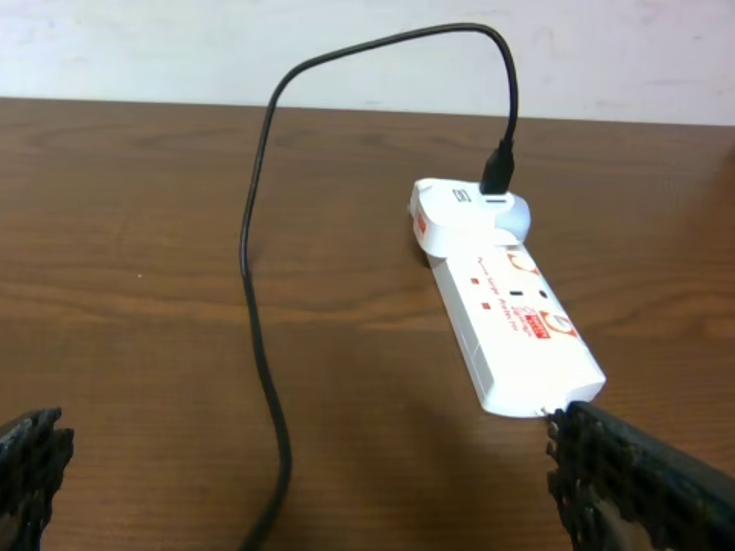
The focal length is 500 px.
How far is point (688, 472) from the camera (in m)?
0.07
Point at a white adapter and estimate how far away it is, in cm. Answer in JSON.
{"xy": [535, 372], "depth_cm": 25.1}
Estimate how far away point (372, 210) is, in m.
0.41
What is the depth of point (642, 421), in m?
0.26
